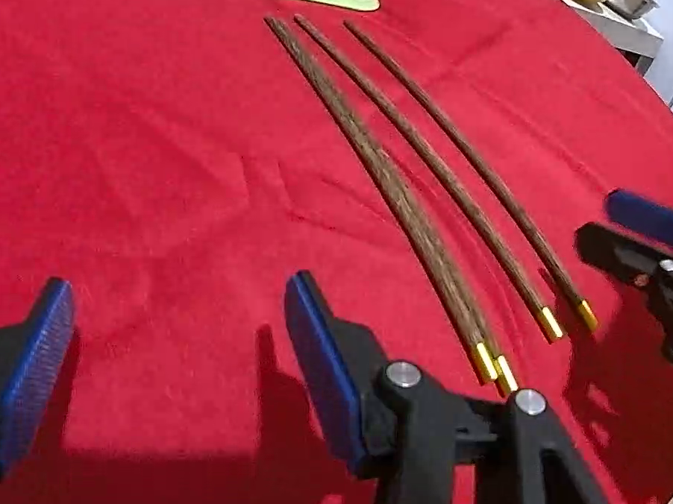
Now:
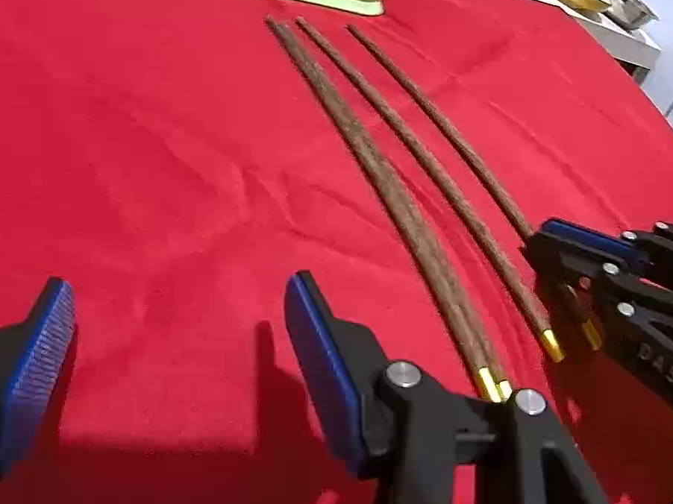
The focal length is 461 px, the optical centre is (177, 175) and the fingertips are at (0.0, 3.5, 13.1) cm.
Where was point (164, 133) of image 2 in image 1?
[165, 128]
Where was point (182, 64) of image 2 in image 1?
[184, 62]
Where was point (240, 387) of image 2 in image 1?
[242, 380]
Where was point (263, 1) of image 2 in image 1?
[262, 0]
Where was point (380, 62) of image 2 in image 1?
[376, 55]
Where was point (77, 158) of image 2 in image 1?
[82, 154]
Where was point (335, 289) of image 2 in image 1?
[332, 270]
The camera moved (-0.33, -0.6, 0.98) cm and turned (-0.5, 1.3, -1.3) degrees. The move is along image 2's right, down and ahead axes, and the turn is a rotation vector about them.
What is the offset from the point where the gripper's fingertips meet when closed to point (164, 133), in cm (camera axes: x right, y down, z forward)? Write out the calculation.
Match in image 1: (165, 128)
Lens distortion: too large to triangulate
Depth ≈ 20.4 cm
Right of the camera = (x - centre x) · depth / focal length = (164 - 177) · 20.4 / 461 = -0.6 cm
Down from the camera = (y - centre y) · depth / focal length = (133 - 175) · 20.4 / 461 = -1.9 cm
From the fingertips = (right, down, depth) - fingertips = (-0.6, -1.9, 20.4) - (0.0, 3.5, 13.1) = (-0.6, -5.4, 7.3) cm
If I closed now, would that point be between the fingertips? no
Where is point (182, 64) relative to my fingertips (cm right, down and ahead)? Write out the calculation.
Match in image 1: (184, 62)
Lens distortion: small
Without the rotation = (184, 62) rotated by (0.5, -1.3, 1.3) degrees = (176, 58)
Shift in x = 176 - 182 = -6 px, too small to triangulate
Depth ≈ 24.1 cm
Right of the camera = (x - centre x) · depth / focal length = (182 - 177) · 24.1 / 461 = 0.3 cm
Down from the camera = (y - centre y) · depth / focal length = (64 - 175) · 24.1 / 461 = -5.8 cm
From the fingertips = (right, down, depth) - fingertips = (0.3, -5.8, 24.1) - (0.0, 3.5, 13.1) = (0.3, -9.3, 11.0) cm
If I closed now, would that point be between the fingertips? no
